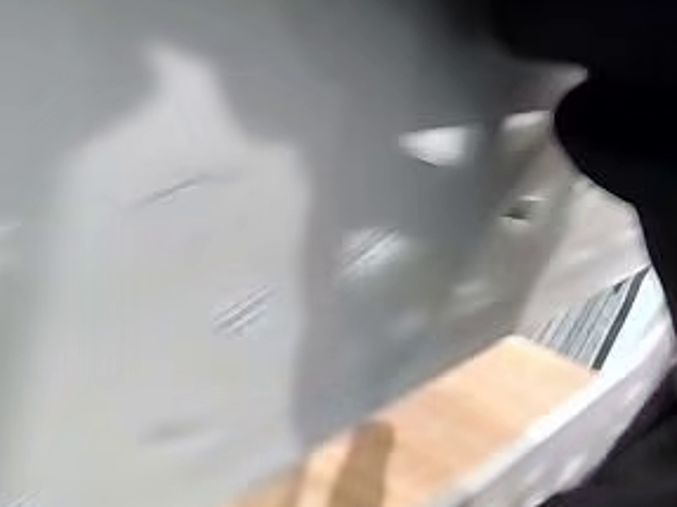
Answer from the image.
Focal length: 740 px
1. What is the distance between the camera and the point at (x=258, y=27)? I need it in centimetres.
about 6 centimeters
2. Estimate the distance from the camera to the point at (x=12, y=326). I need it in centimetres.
about 6 centimeters
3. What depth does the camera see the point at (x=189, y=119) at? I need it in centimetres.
about 6 centimeters
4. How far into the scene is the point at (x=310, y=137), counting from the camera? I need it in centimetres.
about 7 centimeters
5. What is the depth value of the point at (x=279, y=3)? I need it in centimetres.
about 6 centimeters
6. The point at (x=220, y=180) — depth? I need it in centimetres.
about 7 centimeters
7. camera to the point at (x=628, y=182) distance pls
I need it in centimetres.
about 7 centimeters
